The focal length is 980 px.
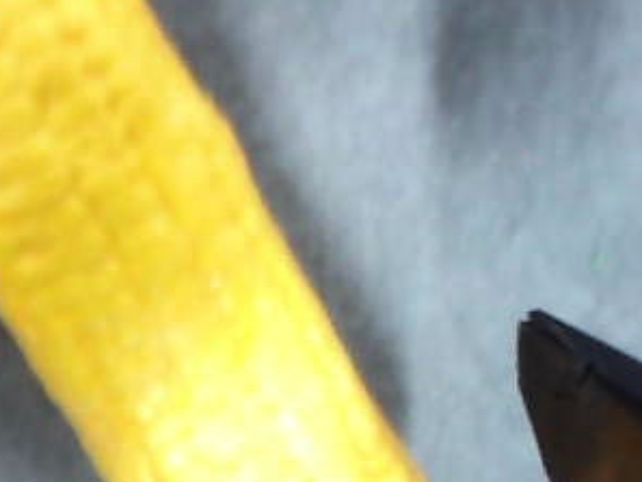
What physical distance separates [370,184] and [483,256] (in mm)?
25

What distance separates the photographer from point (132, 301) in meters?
0.13

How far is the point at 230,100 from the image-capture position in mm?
159

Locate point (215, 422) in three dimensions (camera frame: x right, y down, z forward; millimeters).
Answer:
(-14, 24, 135)

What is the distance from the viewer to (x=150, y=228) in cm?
12.7

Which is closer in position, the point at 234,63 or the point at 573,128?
the point at 234,63

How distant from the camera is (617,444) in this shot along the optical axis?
4.61 inches

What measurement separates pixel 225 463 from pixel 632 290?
0.09m

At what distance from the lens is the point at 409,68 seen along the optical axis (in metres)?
0.17

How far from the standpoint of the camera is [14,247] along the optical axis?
0.12 m

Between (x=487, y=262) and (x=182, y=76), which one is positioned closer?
(x=182, y=76)

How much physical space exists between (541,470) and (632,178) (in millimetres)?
58

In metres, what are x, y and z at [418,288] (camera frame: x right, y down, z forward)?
(0.017, 0.008, 0.179)

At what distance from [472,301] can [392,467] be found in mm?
44

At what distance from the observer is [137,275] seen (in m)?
0.13

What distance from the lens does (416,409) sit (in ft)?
0.61

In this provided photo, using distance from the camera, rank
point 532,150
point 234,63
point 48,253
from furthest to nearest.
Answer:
point 532,150 → point 234,63 → point 48,253

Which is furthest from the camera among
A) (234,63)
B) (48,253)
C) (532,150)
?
(532,150)

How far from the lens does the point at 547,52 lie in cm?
17.4

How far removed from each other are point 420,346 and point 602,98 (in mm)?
54

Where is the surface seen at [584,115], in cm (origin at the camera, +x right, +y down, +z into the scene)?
(4.6, -2.2, 17.9)

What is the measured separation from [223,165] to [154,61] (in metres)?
0.02

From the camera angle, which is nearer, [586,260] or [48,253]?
[48,253]
